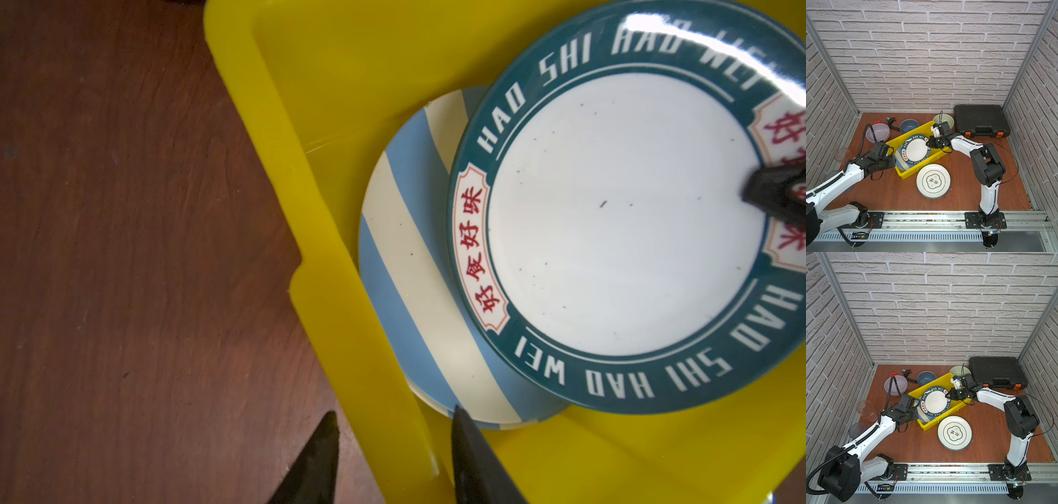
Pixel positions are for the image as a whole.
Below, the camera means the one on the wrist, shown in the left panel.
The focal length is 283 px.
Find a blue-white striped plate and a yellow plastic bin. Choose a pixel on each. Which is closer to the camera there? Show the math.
Blue-white striped plate: pixel (414, 280), depth: about 16.6 cm
Yellow plastic bin: pixel (296, 183), depth: about 8.1 cm
Compare the depths: 8.1 < 16.6
Answer: yellow plastic bin
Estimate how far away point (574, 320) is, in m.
0.169
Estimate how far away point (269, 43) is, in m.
0.091
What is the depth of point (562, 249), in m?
0.169
